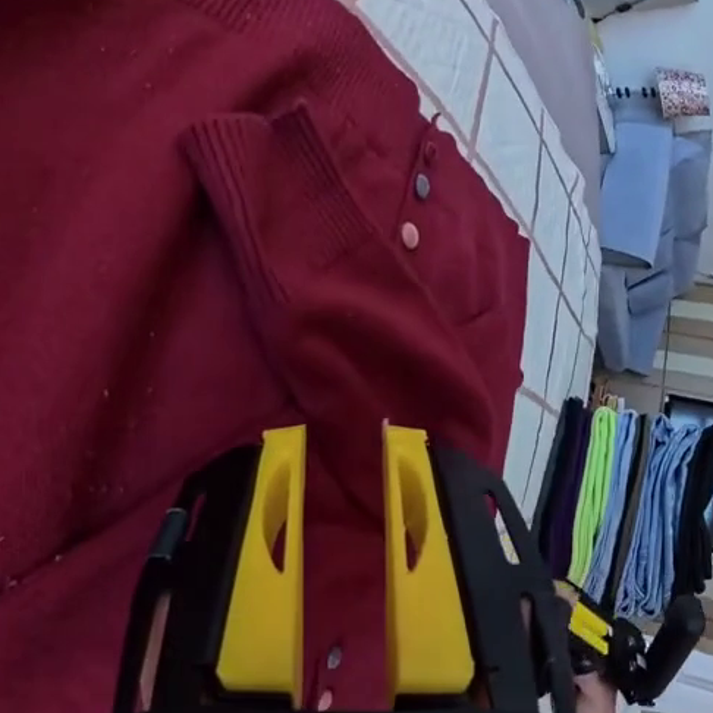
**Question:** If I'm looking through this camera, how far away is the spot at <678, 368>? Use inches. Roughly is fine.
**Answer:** 158 in

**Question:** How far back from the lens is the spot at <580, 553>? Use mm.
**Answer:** 767 mm

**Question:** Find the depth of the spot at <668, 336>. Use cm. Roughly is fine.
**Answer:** 410 cm

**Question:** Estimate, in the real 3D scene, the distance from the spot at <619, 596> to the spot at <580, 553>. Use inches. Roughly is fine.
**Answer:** 5 in

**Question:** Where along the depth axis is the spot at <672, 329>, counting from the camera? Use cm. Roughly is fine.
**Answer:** 408 cm

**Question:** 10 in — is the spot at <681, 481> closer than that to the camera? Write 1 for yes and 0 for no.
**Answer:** 0

